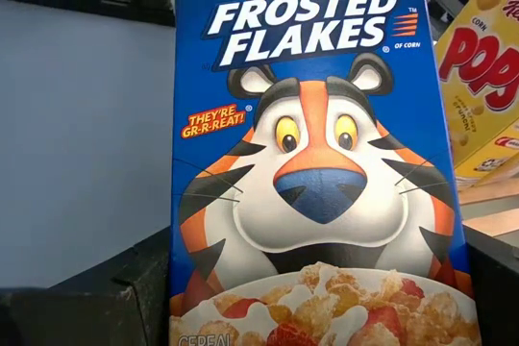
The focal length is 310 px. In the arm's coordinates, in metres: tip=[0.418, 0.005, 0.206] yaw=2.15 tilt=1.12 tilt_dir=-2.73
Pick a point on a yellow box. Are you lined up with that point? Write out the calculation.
Yellow box: at (517, 47)
Where the gripper would land if lowered vertically: (320, 223)
Offset right in the picture: about 0.089 m
Offset up in the picture: about 0.087 m
Picture right, in the arm's axes = (cos(yaw), sin(yaw)) = (cos(2.15), sin(2.15)) = (-0.547, 0.837)
Picture up, in the arm's axes = (-sin(yaw), cos(yaw)) = (-0.837, -0.547)
Move = offset right * picture right + offset up * picture up = 0.089 * (-0.547, 0.837) + 0.087 * (-0.837, -0.547) = (-0.122, 0.027) m
New position = tip + move = (0.418, 0.005) + (-0.122, 0.027) = (0.296, 0.032) m
Distance to move = sqrt((-0.122)^2 + 0.027^2) = 0.125 m
Lined up (within 0.02 m)? 0.125 >= 0.02, so no
